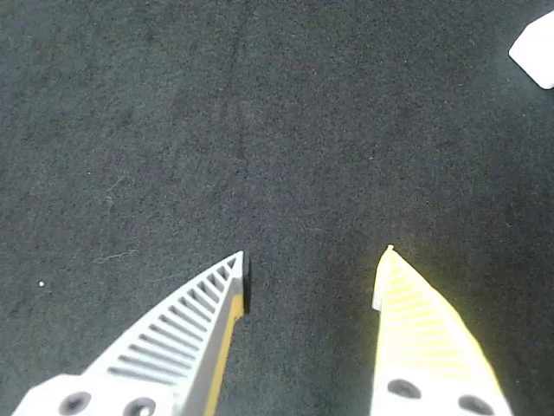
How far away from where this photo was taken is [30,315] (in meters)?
0.185

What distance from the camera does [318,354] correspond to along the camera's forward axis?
17.0cm

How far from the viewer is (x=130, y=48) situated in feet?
0.744

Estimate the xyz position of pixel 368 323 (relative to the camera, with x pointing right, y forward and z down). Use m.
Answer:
(0.044, 0.172, 0.052)

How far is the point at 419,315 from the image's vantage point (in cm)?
9.9

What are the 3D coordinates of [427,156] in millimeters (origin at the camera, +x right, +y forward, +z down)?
(78, 192, -23)

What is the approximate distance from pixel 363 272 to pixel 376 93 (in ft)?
0.306

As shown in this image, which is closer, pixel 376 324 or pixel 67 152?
pixel 376 324

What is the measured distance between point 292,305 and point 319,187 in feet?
0.189

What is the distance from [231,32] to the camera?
8.84 inches

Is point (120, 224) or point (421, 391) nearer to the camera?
point (421, 391)

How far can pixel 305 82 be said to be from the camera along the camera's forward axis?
0.211 m

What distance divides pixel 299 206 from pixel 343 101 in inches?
2.41

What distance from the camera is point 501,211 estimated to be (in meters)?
0.181

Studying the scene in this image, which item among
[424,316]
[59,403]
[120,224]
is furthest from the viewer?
[120,224]

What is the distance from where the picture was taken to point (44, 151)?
211 millimetres

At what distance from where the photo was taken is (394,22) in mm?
217

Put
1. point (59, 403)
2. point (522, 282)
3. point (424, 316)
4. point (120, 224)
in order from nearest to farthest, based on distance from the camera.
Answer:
1. point (59, 403)
2. point (424, 316)
3. point (522, 282)
4. point (120, 224)

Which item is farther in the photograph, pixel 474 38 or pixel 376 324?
pixel 474 38

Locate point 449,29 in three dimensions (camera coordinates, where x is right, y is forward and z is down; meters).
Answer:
(0.098, 0.213, -0.093)

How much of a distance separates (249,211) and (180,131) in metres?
0.058

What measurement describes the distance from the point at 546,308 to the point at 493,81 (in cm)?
11.2

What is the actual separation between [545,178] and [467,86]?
0.191ft
